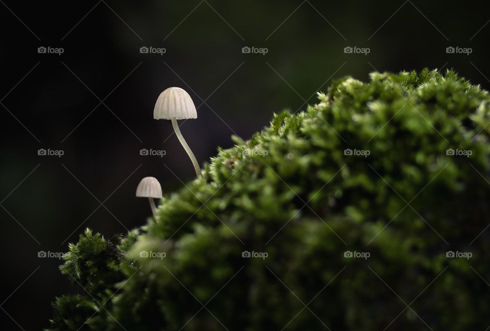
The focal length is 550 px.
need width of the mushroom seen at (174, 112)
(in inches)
About 0.3in.
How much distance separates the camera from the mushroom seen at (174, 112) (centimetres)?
About 11.4cm.
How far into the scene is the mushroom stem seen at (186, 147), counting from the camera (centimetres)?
About 10.9cm.
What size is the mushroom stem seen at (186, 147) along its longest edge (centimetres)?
About 1.3cm.
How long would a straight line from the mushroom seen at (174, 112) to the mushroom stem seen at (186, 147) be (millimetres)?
About 9mm.
